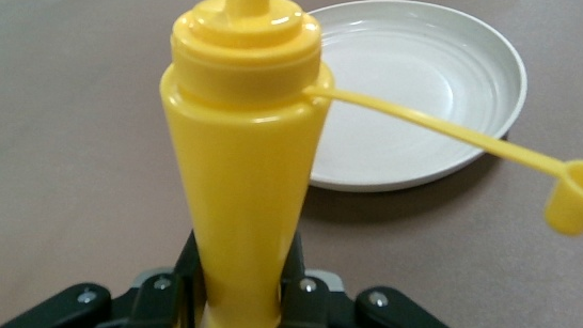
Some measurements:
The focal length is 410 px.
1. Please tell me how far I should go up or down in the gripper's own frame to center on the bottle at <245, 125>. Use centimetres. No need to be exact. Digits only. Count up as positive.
6
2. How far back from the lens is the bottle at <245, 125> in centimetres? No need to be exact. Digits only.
9
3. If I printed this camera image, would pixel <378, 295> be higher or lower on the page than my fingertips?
lower
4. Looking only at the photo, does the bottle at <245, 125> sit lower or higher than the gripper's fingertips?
higher
